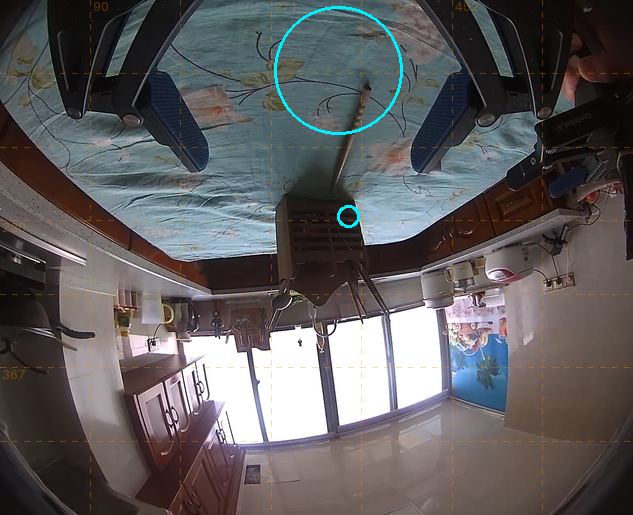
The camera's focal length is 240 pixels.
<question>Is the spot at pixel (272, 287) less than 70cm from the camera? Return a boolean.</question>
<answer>False</answer>
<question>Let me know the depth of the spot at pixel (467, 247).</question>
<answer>Approx. 111.8cm</answer>
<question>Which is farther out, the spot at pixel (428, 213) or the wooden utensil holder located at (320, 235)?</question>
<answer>The spot at pixel (428, 213)</answer>
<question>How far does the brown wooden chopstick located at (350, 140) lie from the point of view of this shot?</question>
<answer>Approx. 25.8cm</answer>
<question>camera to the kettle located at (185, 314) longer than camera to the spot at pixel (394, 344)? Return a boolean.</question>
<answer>False</answer>
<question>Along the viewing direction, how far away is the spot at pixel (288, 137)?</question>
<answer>Approx. 24.8cm</answer>
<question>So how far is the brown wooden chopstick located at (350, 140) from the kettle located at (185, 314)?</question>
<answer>Approx. 152.6cm</answer>
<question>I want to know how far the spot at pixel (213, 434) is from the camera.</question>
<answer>Approx. 109.0cm</answer>
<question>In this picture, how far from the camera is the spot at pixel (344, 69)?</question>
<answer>Approx. 16.5cm</answer>
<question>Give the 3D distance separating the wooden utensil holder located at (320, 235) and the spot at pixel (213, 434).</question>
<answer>Approx. 154.4cm</answer>
